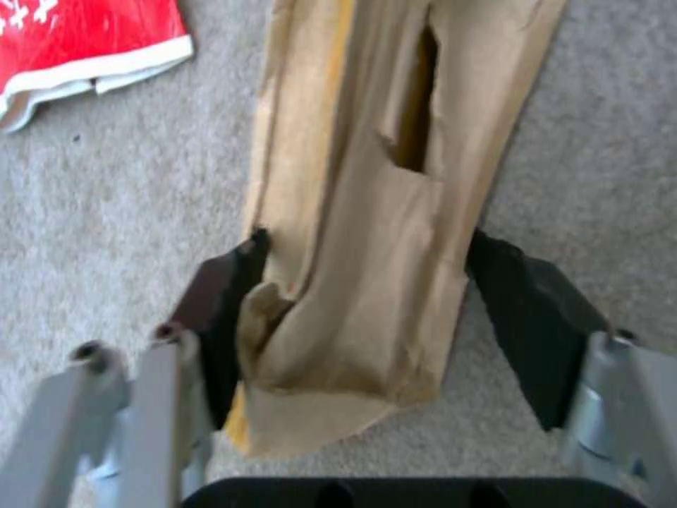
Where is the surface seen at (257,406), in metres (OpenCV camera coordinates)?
(-0.023, 0.031, 0.095)

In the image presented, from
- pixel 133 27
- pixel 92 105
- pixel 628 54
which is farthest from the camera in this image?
pixel 92 105

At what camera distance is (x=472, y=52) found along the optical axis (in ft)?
0.390

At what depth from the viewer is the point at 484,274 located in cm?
11.8

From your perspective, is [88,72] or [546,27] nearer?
[546,27]

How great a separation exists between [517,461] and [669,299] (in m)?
0.066

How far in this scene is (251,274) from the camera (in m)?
0.111

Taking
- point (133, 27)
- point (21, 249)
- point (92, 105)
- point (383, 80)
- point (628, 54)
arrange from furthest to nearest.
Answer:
point (21, 249)
point (92, 105)
point (133, 27)
point (628, 54)
point (383, 80)

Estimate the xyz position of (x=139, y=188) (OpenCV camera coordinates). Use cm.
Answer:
(-11.3, -2.8, 19.4)

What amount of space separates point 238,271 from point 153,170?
122 mm

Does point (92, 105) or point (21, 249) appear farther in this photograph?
point (21, 249)

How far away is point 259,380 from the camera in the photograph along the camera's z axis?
0.312 feet

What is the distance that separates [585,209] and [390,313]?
0.075 m

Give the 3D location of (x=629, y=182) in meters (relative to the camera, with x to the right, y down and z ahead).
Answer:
(0.098, -0.018, 0.115)

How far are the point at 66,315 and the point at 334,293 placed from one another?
215 mm

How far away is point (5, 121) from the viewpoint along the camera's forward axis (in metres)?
0.222

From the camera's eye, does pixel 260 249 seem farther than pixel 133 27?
No

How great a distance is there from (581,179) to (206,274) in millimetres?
128

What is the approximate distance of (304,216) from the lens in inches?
5.21

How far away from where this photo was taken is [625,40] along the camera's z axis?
11.4cm

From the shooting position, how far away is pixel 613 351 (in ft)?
0.242

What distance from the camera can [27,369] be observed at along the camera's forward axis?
0.794 feet

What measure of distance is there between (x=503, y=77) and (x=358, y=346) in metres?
0.087
